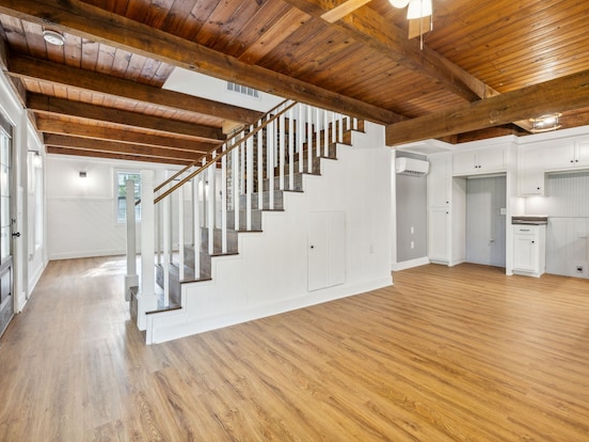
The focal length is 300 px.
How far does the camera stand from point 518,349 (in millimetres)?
2711

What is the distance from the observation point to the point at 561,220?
564 cm

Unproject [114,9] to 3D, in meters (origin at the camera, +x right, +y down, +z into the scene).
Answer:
(-1.39, -1.64, 2.35)

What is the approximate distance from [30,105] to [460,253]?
27.3 ft

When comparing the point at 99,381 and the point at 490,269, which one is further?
the point at 490,269

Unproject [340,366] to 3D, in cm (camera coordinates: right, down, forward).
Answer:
(38, 120, 248)

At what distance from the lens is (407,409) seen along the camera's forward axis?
6.34ft

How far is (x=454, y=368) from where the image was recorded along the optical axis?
241cm

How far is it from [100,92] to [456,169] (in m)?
6.56

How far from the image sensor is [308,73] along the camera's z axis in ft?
11.5

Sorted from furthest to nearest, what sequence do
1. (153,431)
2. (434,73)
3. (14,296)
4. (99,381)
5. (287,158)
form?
(287,158) → (14,296) → (434,73) → (99,381) → (153,431)

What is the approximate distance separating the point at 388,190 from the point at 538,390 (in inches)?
133

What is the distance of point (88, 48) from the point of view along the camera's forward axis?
306 centimetres

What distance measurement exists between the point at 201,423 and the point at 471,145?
6.77m

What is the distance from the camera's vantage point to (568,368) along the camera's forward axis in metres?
2.38

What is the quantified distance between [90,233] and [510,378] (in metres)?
9.30

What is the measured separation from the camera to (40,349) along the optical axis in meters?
2.79

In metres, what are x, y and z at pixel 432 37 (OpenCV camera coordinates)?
(1.30, -1.72, 2.80)

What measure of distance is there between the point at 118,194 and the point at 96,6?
286 inches

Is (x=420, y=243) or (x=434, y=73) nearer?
(x=434, y=73)

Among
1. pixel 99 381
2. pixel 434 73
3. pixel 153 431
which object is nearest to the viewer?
pixel 153 431

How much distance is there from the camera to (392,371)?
2.40 meters

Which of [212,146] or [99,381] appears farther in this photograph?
[212,146]
